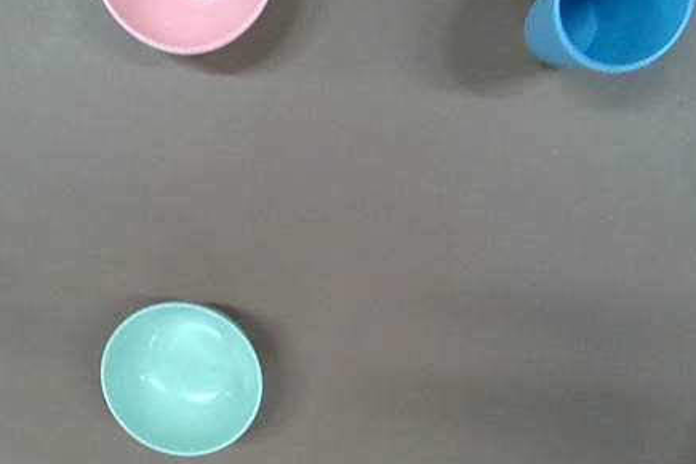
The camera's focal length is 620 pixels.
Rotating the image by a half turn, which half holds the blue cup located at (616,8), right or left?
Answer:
Left.
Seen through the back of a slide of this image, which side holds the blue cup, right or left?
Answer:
Left.
